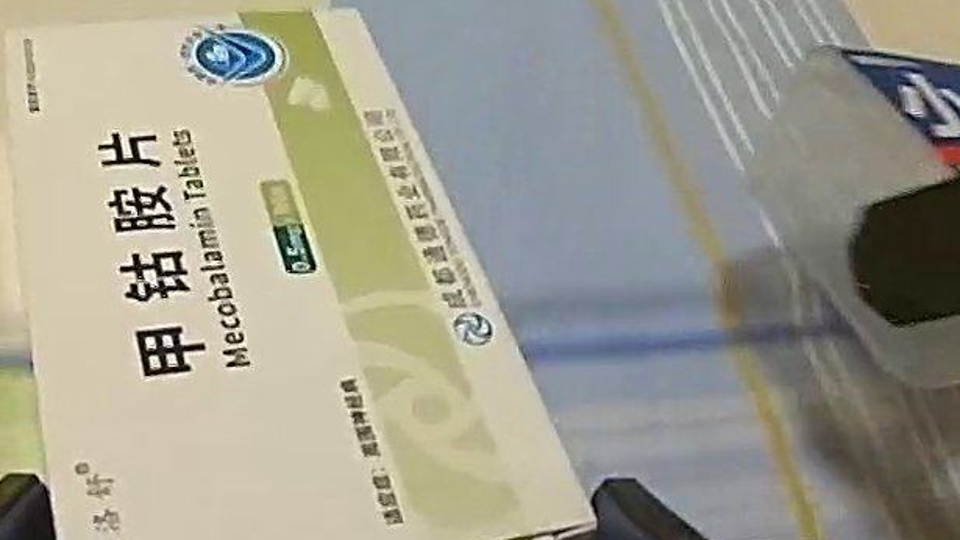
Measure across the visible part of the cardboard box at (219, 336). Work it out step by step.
Real span ≈ 6.6 cm
Opposite edges: (34, 363), (492, 298)
Span in pixels = √((492 − 34)² + (363 − 298)²) = 463 px
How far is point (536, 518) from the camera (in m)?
0.143
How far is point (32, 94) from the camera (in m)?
0.193
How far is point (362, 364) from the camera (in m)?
0.159
